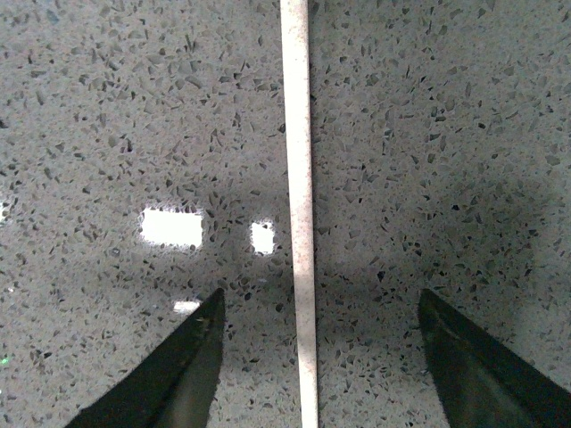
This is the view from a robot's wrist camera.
**How far from the camera would you say the surface at <463, 132> is?
1: 99 millimetres
2: 50 millimetres**
1

**Need depth of the surface at <400, 117> from the camera.
1: 52 millimetres
2: 355 millimetres
3: 99 millimetres
4: 187 millimetres**
3

**The surface at <177, 346> and the surface at <292, 292>: how much farther off is the second one?
1: 38 millimetres
2: 59 millimetres**
1

**The surface at <287, 373> is how far from the camera?
1: 238 millimetres
2: 118 millimetres**
2

**The surface at <374, 36> is how far from the camera?
1: 94 millimetres
2: 173 millimetres**
1

**Depth estimate for the surface at <73, 345>, please.
1: 119 millimetres
2: 252 millimetres**
1

